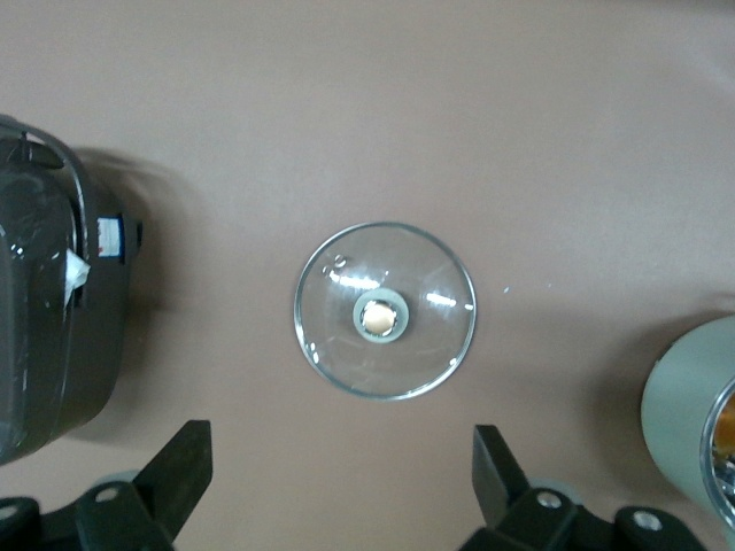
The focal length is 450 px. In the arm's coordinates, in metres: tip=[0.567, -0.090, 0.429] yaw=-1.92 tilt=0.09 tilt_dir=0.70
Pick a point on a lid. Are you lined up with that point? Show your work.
Lid: at (385, 310)
Spot straight below the gripper: (389, 318)
Gap right in the picture ≈ -0.005 m
Gap up in the picture ≈ 0.010 m
Picture right, in the arm's axes = (cos(yaw), sin(yaw)) = (cos(-1.92), sin(-1.92)) = (-0.342, -0.940)
Picture up, in the arm's axes = (-sin(yaw), cos(yaw)) = (0.940, -0.342)
Move = gap right × picture right + gap up × picture up = -0.005 × (-0.342, -0.940) + 0.010 × (0.940, -0.342) = (0.011, 0.001) m
Target = tip + move = (0.567, -0.090) + (0.011, 0.001) = (0.578, -0.089) m
Length of the move = √(0.011² + 0.001²) = 0.011 m
Lined up (within 0.02 m)? 0.011 < 0.02, so yes
